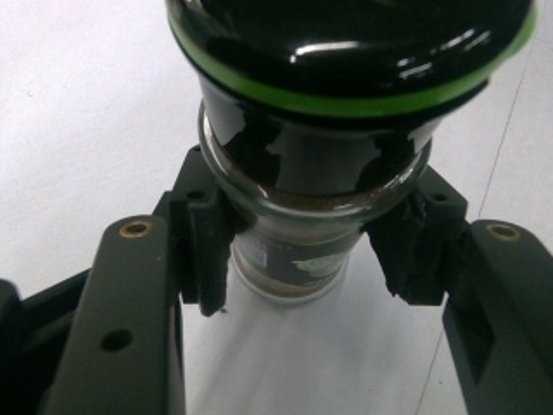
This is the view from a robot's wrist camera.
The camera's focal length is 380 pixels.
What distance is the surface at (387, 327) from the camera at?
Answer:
12.7 cm
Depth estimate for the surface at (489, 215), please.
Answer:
14.6 cm
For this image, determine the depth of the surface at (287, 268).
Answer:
8.6 cm
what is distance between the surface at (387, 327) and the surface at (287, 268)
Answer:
6.0 cm
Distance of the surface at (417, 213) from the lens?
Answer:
6.6 cm
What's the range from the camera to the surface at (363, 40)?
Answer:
3.4 cm
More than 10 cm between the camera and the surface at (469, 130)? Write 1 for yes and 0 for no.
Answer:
1
